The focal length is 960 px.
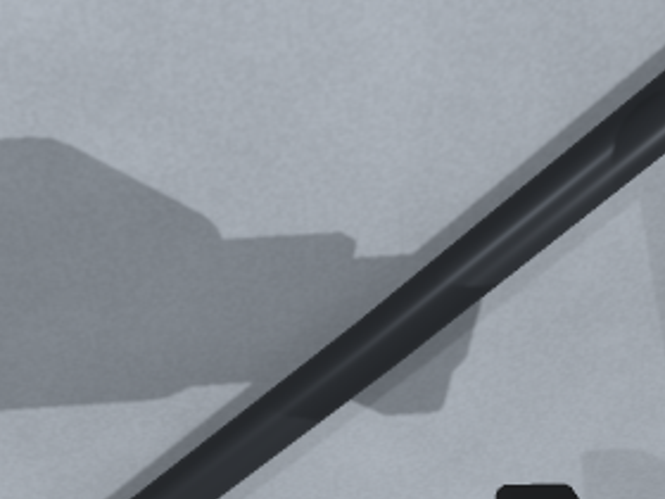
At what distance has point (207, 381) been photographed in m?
0.120

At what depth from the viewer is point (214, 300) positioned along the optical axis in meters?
0.113

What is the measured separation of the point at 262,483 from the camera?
0.132 meters

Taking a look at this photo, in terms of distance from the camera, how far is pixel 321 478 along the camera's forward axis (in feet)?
0.437

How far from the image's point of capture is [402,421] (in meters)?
0.130

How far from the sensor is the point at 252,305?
0.374 feet

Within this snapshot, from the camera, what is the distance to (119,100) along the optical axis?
0.313 ft

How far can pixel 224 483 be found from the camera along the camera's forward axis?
0.395ft
